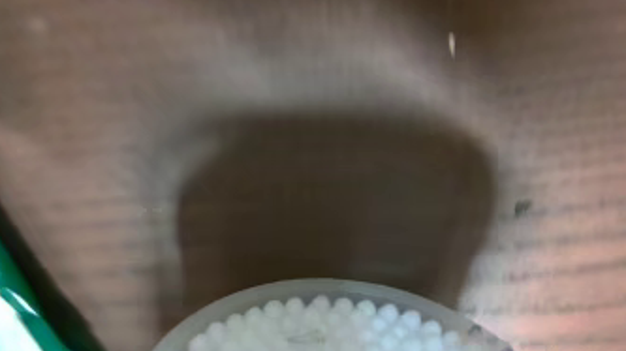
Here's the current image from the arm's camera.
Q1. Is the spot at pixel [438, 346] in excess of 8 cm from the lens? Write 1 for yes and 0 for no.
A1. 1

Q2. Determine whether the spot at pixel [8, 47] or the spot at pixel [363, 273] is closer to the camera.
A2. The spot at pixel [8, 47]

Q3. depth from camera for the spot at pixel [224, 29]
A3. 11.4 cm

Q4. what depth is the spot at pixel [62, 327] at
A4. 14.4 cm

